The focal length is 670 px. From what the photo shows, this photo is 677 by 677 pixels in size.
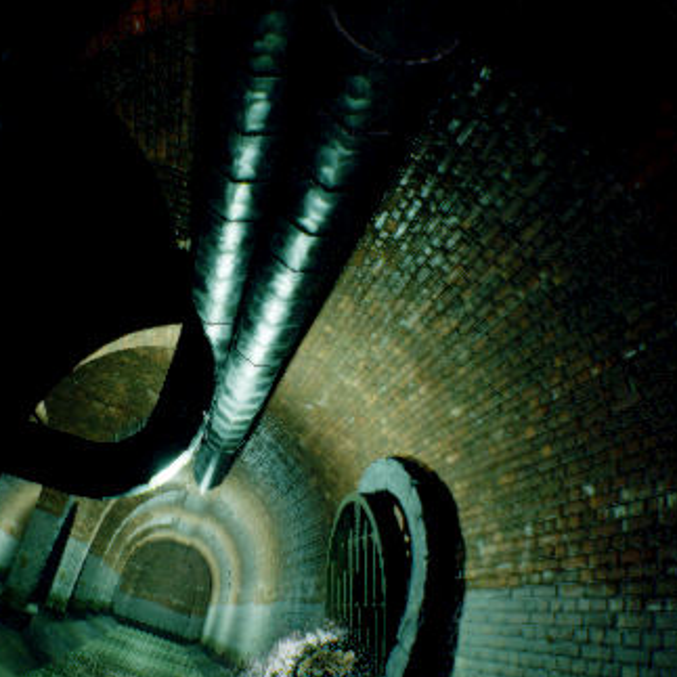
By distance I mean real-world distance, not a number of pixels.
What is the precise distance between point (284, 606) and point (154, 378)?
241 inches

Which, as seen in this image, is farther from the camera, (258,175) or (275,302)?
(275,302)

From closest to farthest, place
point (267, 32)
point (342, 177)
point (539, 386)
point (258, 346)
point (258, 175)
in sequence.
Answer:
point (267, 32), point (342, 177), point (258, 175), point (539, 386), point (258, 346)

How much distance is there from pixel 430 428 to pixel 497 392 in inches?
55.1

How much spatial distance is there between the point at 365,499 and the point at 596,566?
3317 mm

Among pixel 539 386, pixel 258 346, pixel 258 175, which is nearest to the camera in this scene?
pixel 258 175

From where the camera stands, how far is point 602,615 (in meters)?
4.27

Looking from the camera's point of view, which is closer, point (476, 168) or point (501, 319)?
point (476, 168)

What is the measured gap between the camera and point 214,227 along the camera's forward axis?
5.33 meters

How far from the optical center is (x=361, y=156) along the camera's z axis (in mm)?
3752

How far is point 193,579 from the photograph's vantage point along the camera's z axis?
3399 cm

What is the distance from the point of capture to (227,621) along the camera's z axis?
22.6m

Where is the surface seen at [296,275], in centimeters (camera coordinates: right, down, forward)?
(-34, -46, 496)

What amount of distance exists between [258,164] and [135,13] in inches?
68.1

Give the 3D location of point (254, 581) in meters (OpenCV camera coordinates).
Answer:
(-2.47, 6.96, 18.81)

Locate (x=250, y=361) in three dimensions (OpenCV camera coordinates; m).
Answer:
(-0.91, 0.23, 6.67)

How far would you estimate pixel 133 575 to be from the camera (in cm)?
3283

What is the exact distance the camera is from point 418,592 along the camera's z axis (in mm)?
6323

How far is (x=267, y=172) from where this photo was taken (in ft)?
15.3

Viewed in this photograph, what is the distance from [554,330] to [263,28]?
2.90 metres

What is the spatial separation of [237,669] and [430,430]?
1213 cm

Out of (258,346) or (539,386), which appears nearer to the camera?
(539,386)

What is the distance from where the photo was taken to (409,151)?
5.02 metres
